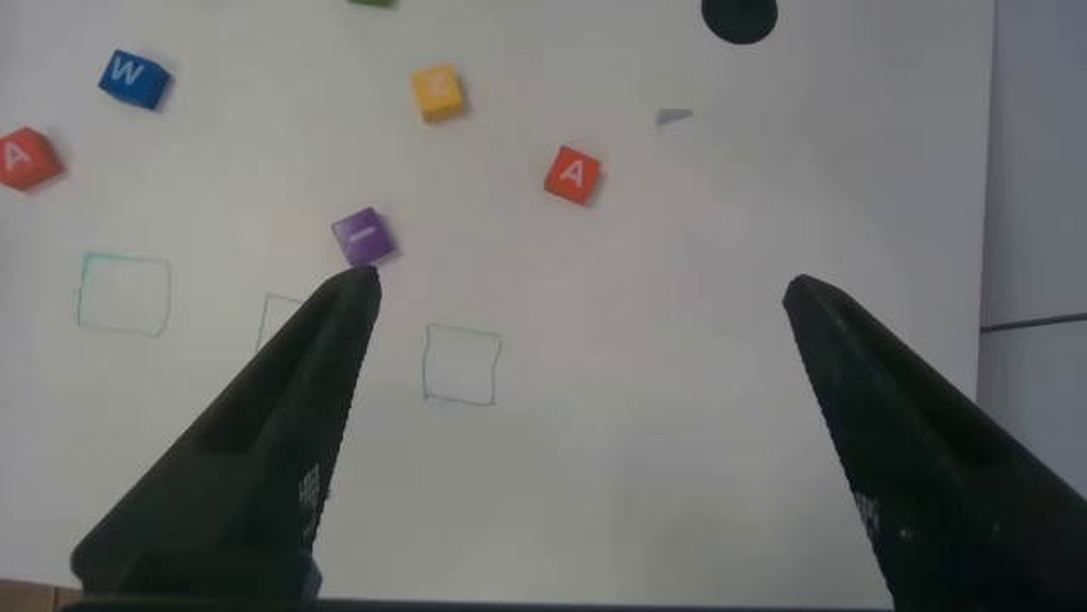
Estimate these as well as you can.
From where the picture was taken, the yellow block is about 37.7 centimeters away.
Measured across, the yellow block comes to 3.0 centimeters.
